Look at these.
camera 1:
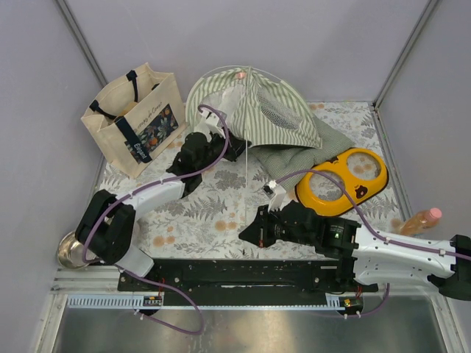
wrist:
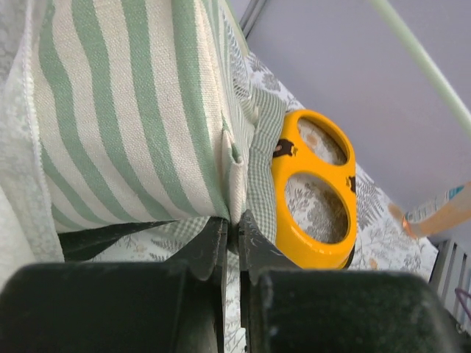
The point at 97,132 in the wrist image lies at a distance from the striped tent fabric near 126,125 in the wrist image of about 13 mm.
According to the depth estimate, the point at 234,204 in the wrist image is 122 mm from the camera.
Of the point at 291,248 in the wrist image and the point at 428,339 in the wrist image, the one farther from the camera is the point at 291,248 in the wrist image.
